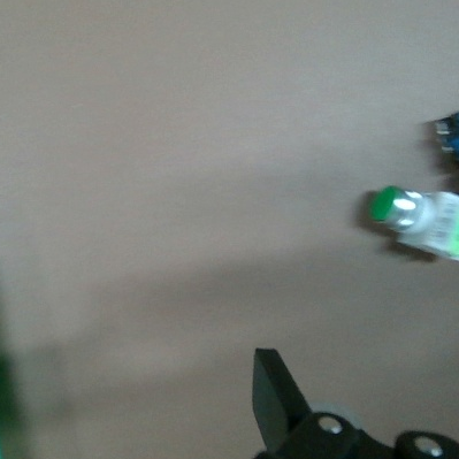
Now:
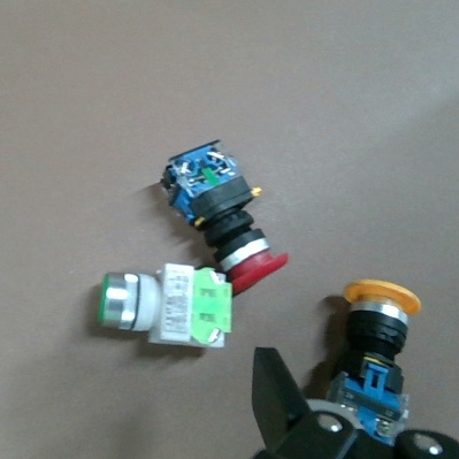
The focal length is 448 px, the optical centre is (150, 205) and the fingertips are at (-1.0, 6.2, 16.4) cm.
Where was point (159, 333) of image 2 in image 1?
[423, 240]
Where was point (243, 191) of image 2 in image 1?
out of view
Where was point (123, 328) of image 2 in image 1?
[392, 228]
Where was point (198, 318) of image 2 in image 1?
[455, 237]
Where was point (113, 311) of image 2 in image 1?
[394, 215]
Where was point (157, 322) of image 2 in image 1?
[423, 232]
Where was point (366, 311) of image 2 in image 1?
out of view
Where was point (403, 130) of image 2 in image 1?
out of view
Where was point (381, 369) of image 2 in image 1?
out of view
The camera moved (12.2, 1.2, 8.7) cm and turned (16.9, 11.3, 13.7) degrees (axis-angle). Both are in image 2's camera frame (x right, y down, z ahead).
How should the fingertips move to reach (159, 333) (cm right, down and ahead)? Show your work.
Same point in image 1: (423, 240)
Lens distortion: small
With the camera's turn undone = (423, 240) rotated by (-16.9, -11.3, -13.7) degrees = (339, 315)
Shift in x = 339 - 159 = 180 px
Pixels from centre = 339 - 150 = 189 px
Depth = (focal length · move right - pixels from centre · move ahead) / shift = (448 · 12.2 - 189 · 8.7) / 180 = (5465.6 - 1644.3) / 180 = 3821.3 / 180 = 21.2 cm
Right of the camera = (x - centre x) · depth / focal length = (159 - 150) · 21.2 / 448 = 0.4 cm
Down from the camera = (y - centre y) · depth / focal length = (333 - 205) · 21.2 / 448 = 6.1 cm
From the fingertips = (right, down, depth) - fingertips = (0.4, 6.1, 21.2) - (-1.0, 6.2, 16.4) = (1.4, -0.1, 4.8) cm
Between the fingers? no
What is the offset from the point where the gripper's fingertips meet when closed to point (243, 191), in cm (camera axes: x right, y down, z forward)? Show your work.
Same point in image 1: out of view, so can't triangulate
Depth ≈ 23.8 cm
Right of the camera = (x - centre x) · depth / focal length = (243 - 150) · 23.8 / 448 = 4.9 cm
Down from the camera = (y - centre y) · depth / focal length = (191 - 205) · 23.8 / 448 = -0.7 cm
From the fingertips = (right, down, depth) - fingertips = (4.9, -0.7, 23.8) - (-1.0, 6.2, 16.4) = (5.9, -6.9, 7.4) cm
Between the fingers? no
